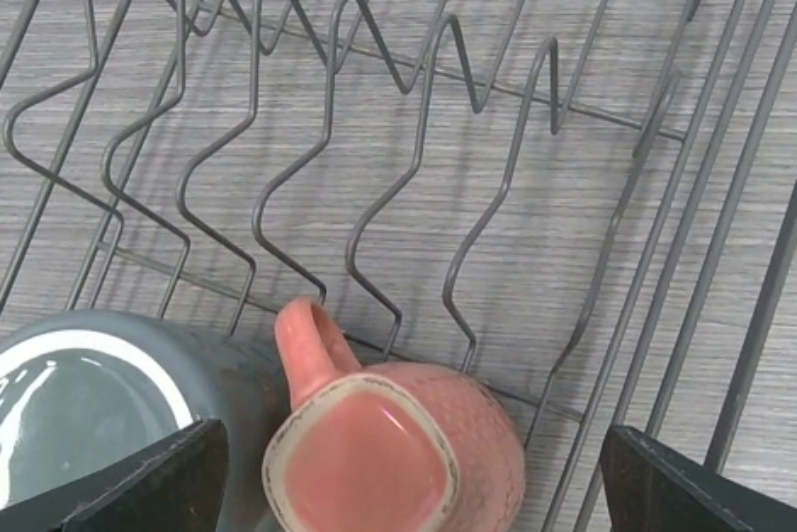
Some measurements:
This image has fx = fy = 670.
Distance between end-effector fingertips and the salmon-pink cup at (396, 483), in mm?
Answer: 9mm
